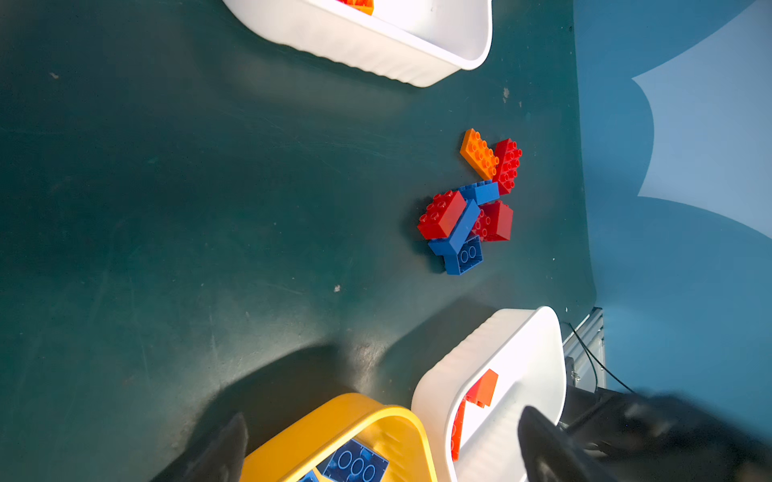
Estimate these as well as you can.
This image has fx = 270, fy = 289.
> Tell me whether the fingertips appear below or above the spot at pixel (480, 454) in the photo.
Above
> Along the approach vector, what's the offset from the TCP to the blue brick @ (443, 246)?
20.5 centimetres
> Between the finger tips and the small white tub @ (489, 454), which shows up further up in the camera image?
The finger tips
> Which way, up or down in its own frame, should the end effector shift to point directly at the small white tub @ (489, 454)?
Down
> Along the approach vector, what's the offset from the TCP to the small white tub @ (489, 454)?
14.8 centimetres
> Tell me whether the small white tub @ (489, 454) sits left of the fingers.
No
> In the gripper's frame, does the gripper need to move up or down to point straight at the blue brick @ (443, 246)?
Down
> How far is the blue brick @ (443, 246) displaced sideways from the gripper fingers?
Right 7.1 centimetres
